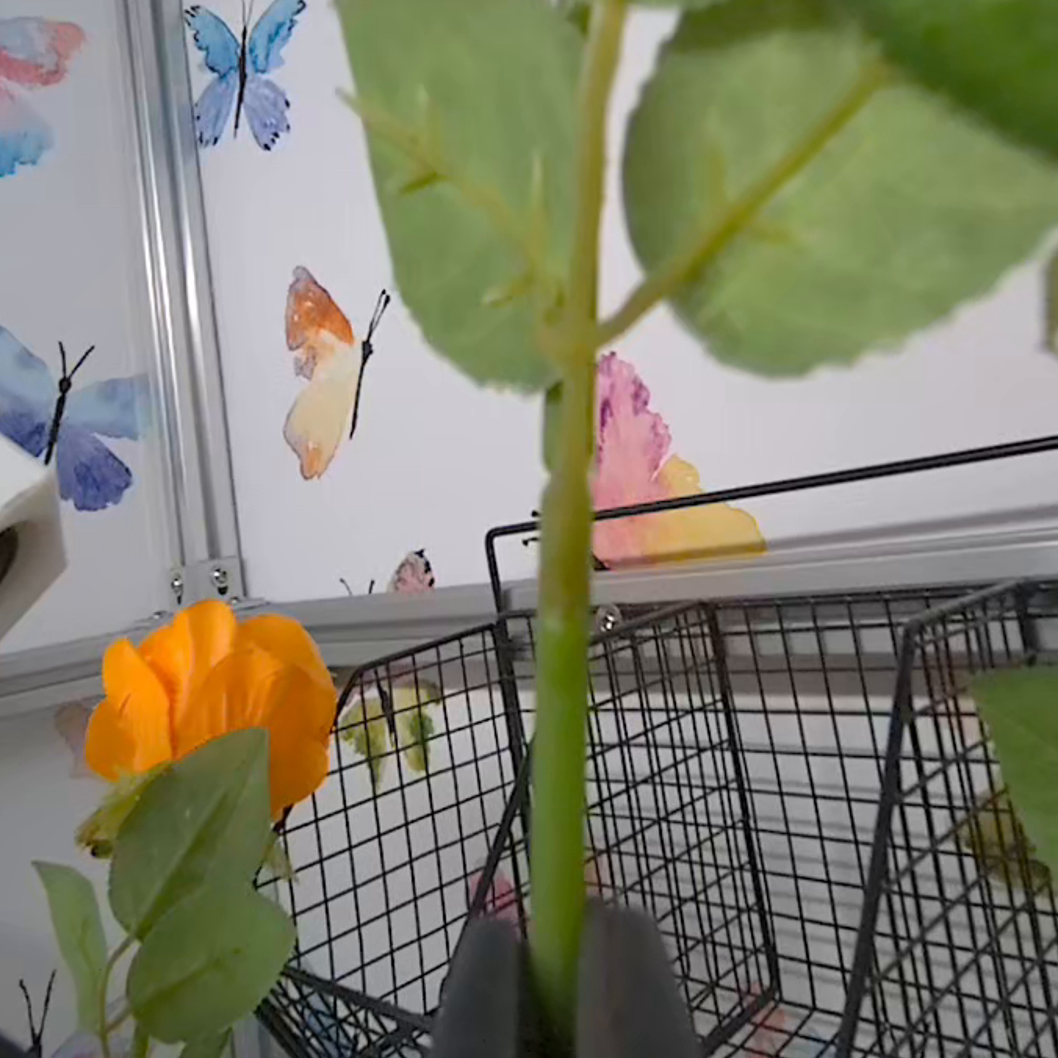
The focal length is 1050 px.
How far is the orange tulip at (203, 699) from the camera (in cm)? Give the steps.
Physical span ≈ 7.4 cm
Edge pixels: (102, 677), (332, 727)
Span in the image = √((332 - 102)² + (727 - 677)²) = 235 px
Depth = focal length × physical span / span in the image = 1050 × 7.4 / 235 = 33.1 cm
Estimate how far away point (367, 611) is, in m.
0.518
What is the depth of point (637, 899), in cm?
42.7
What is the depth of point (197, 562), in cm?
64.1
